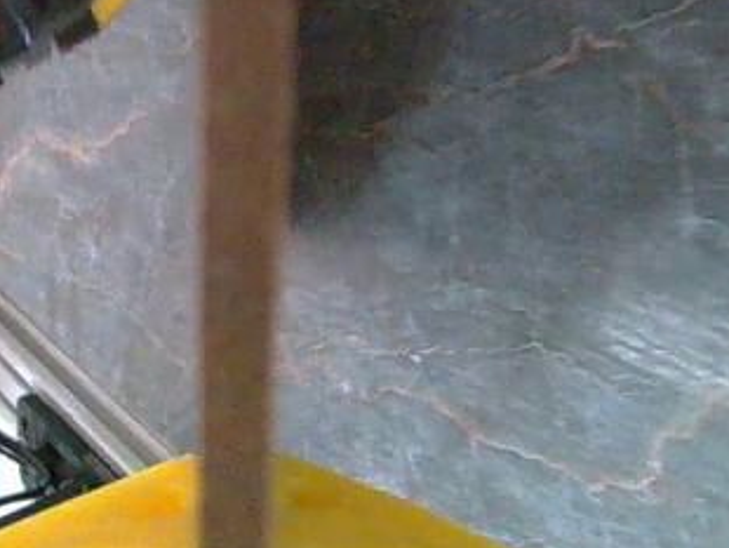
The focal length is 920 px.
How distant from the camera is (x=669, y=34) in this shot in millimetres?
226

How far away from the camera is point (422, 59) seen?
0.914ft

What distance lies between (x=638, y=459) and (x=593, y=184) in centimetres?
7.6

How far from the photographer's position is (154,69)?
37.7 cm

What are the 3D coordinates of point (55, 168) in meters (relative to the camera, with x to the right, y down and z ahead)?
(-0.161, -0.054, 0.462)

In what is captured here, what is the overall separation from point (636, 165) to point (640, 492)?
9.1 cm

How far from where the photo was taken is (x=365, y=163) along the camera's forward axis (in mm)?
307

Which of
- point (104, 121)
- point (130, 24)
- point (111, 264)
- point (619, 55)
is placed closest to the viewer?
point (619, 55)

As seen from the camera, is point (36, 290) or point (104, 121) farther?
point (36, 290)

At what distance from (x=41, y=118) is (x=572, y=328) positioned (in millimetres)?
309

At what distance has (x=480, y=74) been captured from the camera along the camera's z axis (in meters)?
0.27

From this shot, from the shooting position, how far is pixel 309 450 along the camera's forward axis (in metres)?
0.37

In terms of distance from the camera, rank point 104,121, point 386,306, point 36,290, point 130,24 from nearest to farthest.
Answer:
point 386,306 < point 130,24 < point 104,121 < point 36,290

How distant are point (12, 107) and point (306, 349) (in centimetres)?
24.3

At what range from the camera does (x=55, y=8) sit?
0.609ft

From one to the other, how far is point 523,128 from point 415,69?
4.0 centimetres

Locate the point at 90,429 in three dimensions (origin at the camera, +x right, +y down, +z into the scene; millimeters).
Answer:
(-152, 86, 507)

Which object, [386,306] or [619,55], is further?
[386,306]

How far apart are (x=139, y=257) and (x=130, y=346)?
0.05 metres

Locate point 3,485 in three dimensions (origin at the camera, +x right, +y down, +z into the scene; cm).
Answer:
(-24.6, 14.5, 62.0)

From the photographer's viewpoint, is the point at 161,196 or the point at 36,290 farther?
the point at 36,290

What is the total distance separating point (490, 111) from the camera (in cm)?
26.7

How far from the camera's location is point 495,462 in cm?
30.6
